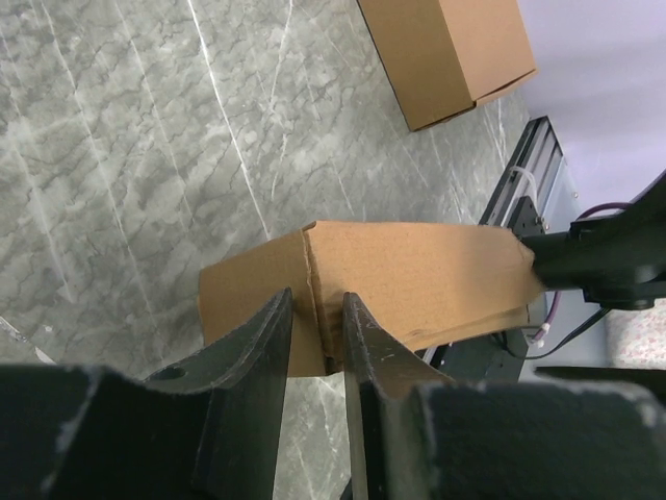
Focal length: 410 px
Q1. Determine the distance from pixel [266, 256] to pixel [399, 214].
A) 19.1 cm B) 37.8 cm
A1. A

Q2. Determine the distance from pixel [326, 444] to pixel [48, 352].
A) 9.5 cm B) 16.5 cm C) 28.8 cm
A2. B

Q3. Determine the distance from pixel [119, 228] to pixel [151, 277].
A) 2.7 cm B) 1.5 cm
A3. A

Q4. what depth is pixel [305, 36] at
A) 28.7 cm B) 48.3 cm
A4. A

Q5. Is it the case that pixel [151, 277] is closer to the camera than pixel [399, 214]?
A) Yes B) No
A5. A

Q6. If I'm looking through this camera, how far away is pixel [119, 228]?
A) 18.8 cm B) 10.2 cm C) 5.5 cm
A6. A

